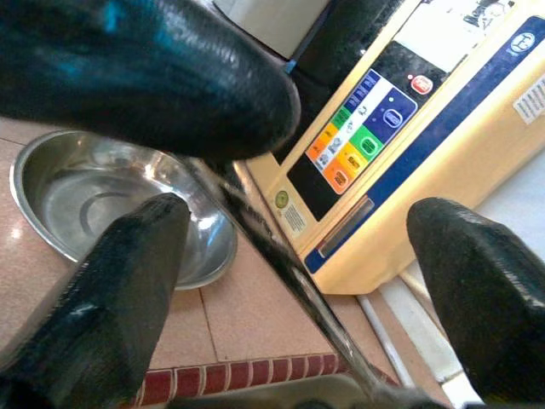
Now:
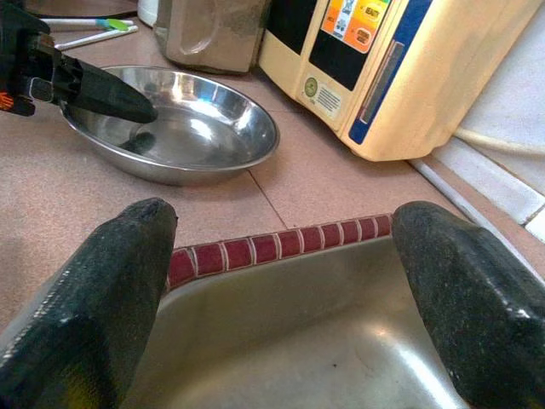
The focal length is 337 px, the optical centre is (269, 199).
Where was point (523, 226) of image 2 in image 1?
[440, 384]
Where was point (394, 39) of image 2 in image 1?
[367, 195]
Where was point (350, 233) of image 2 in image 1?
[279, 372]
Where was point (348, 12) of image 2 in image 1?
[333, 151]
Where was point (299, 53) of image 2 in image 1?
[279, 163]
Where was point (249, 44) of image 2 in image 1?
hidden
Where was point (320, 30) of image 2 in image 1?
[304, 153]
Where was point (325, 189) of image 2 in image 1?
[267, 313]
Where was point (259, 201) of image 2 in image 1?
[197, 320]
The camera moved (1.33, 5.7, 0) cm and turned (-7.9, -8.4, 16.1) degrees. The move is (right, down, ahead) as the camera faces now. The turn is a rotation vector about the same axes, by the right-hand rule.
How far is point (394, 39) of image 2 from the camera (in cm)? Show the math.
Match in image 1: (367, 195)
Lens distortion: small
Corrected for the turn = (367, 195) rotated by (7.9, 8.4, -16.1) degrees = (413, 111)
Parallax in y = 111 - 39 = 72 px
Pixels from centre = 111 - 199 = -88 px
Depth = (focal length · move down - pixels from centre · move ahead) / parallax = (337 · 5.7 - (-88) · 0) / 72 = (1920.9 - 0) / 72 = 1920.9 / 72 = 26.7 cm
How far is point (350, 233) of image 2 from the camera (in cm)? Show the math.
Match in image 1: (279, 372)
Lens distortion: small
Corrected for the turn = (279, 372) rotated by (7.9, 8.4, -16.1) degrees = (367, 305)
Parallax in y = 305 - 233 = 72 px
Pixels from centre = 305 - 199 = 106 px
Depth = (focal length · move down - pixels from centre · move ahead) / parallax = (337 · 5.7 - 106 · 0) / 72 = (1920.9 - 0) / 72 = 1920.9 / 72 = 26.7 cm
